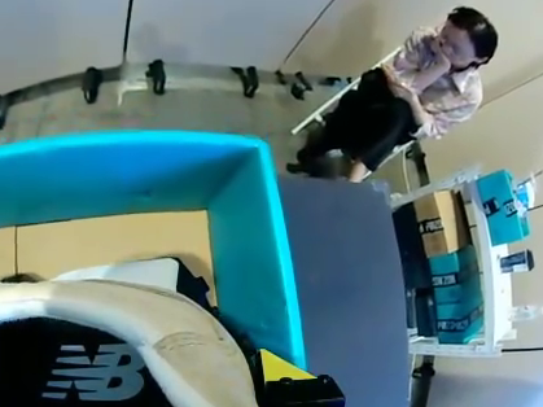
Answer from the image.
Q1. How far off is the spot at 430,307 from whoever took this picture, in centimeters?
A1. about 110.2 centimeters

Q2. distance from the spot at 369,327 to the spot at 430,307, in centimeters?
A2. about 103.5 centimeters

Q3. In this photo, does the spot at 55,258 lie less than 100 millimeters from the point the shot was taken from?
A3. no

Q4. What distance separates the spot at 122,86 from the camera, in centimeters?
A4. about 113.0 centimeters

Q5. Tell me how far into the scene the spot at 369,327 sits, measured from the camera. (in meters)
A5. about 0.351 meters

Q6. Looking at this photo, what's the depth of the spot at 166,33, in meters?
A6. about 0.970 meters

